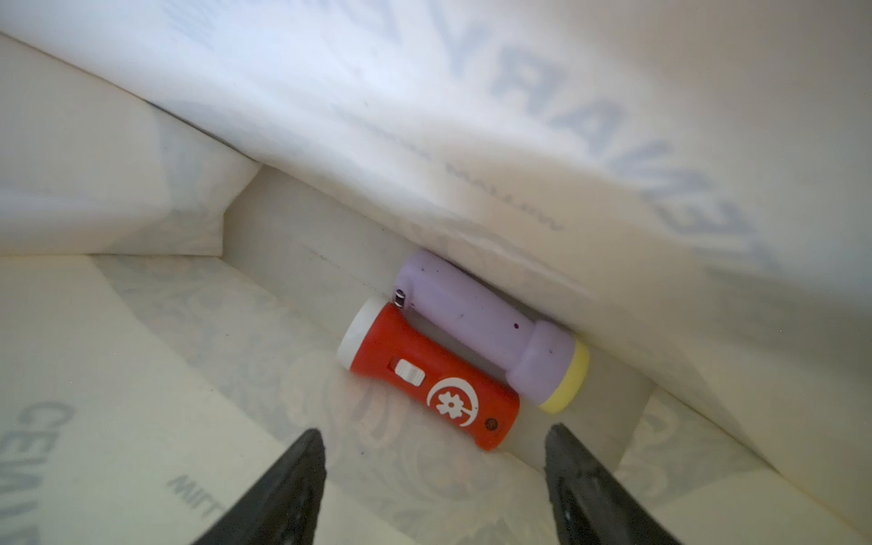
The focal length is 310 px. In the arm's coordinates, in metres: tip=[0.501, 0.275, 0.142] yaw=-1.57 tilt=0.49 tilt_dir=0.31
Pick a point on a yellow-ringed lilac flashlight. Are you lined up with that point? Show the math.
Yellow-ringed lilac flashlight: pixel (491, 331)
Going straight down, the gripper lands at: (460, 358)
Error right in the image ≈ 0.019 m
Error up in the image ≈ 0.018 m
Image right, in the arm's axes = (cos(yaw), sin(yaw)) = (cos(-1.57), sin(-1.57)) = (0.001, -1.000)
Image up, in the arm's axes = (-sin(yaw), cos(yaw)) = (1.000, 0.001)
Move = error right × image right + error up × image up = 0.019 × (0.001, -1.000) + 0.018 × (1.000, 0.001) = (0.018, -0.019) m
New position = tip + move = (0.501, 0.275) + (0.018, -0.019) = (0.519, 0.256) m
Distance to move = √(0.018² + (-0.019)²) = 0.026 m
Lined up (within 0.02 m)? 0.026 ≥ 0.02, so no
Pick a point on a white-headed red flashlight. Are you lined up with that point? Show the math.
White-headed red flashlight: pixel (426, 381)
Going straight down, the gripper lands at: (460, 358)
Error right in the image ≈ -0.020 m
Error up in the image ≈ -0.012 m
Image right, in the arm's axes = (cos(yaw), sin(yaw)) = (cos(-1.57), sin(-1.57)) = (0.001, -1.000)
Image up, in the arm's axes = (-sin(yaw), cos(yaw)) = (1.000, 0.001)
Move = error right × image right + error up × image up = -0.020 × (0.001, -1.000) + (-0.012) × (1.000, 0.001) = (-0.012, 0.020) m
New position = tip + move = (0.501, 0.275) + (-0.012, 0.020) = (0.489, 0.295) m
Distance to move = √((-0.012)² + 0.020²) = 0.023 m
Lined up (within 0.02 m)? 0.023 ≥ 0.02, so no
